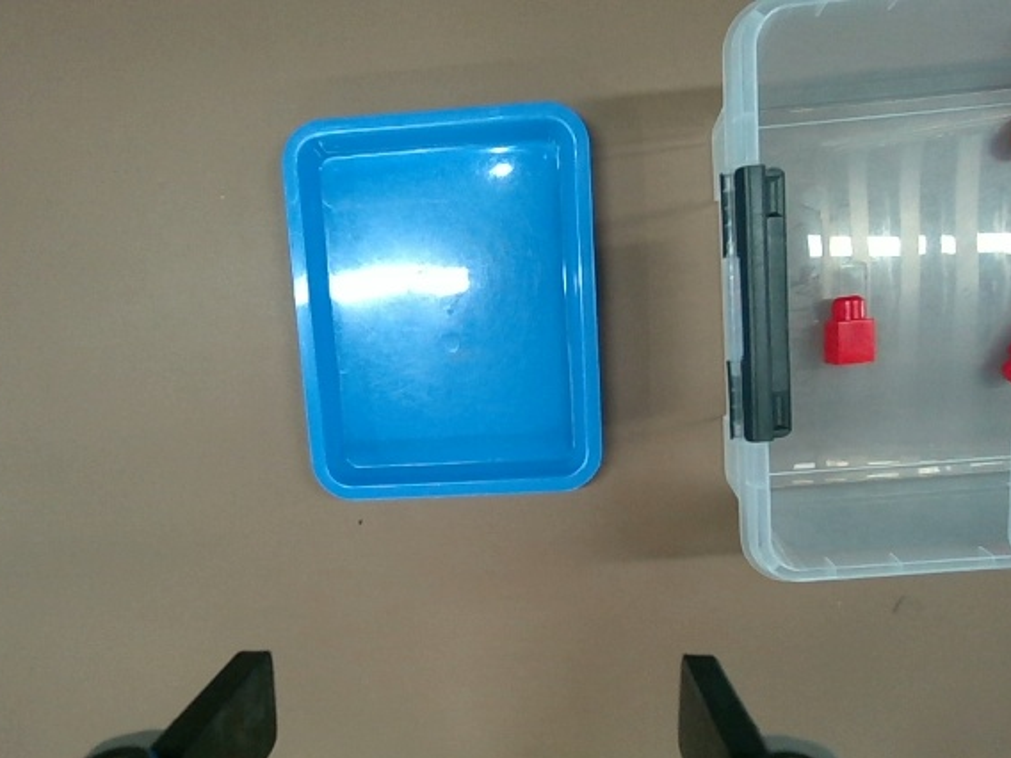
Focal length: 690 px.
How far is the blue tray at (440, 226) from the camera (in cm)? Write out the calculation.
Real size ≈ 32.9 cm
Opposite edges: (434, 112), (453, 492)
Size in the image = √((453 − 434)² + (492 − 112)²) = 380 px
Depth = focal length × real size ÷ size in the image = 690 × 32.9 ÷ 380 = 59.7 cm
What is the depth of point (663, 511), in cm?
65.2
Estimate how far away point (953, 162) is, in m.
0.590
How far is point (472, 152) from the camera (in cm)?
60.7
